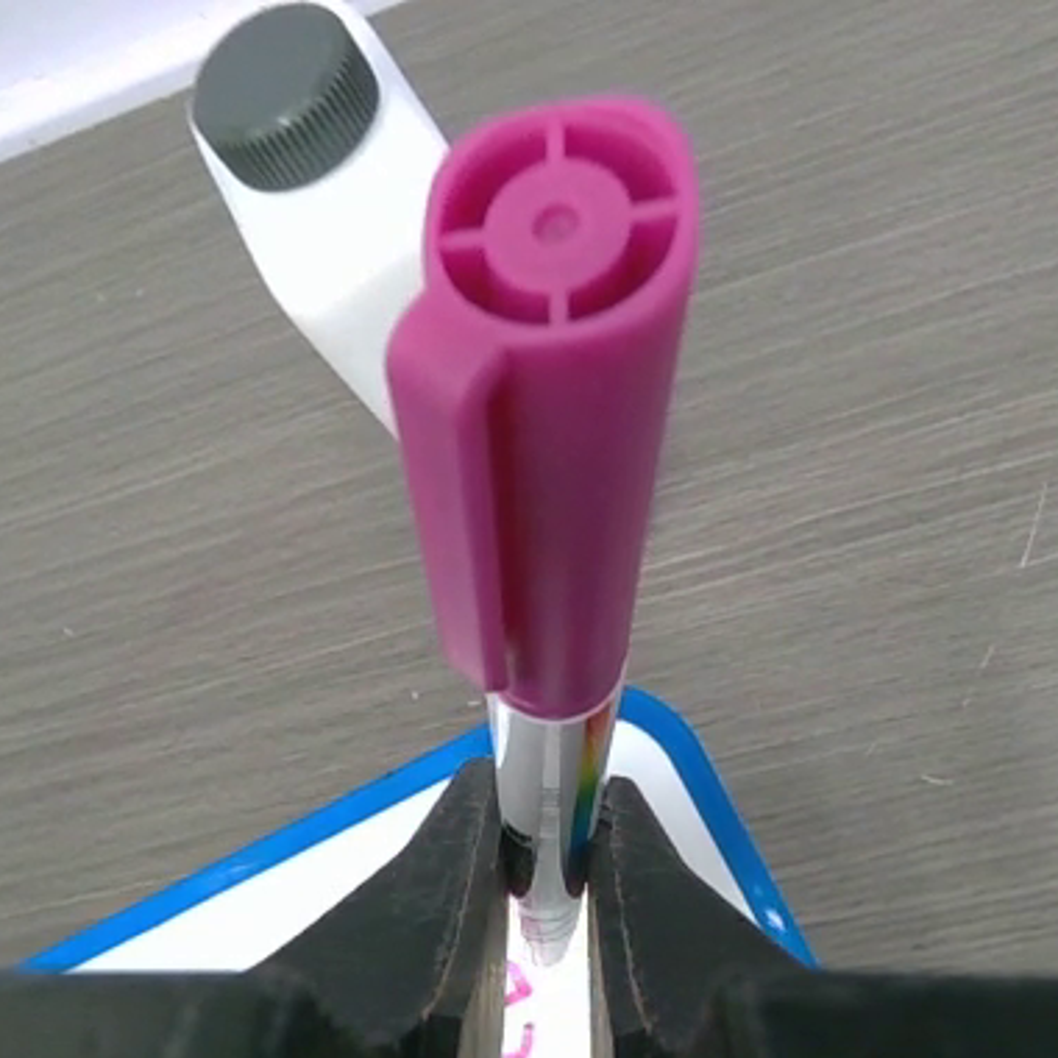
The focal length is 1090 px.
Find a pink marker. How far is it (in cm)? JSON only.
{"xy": [530, 354], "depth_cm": 5.2}
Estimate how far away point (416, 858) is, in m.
0.11
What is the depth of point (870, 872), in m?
0.30
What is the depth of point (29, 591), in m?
0.43
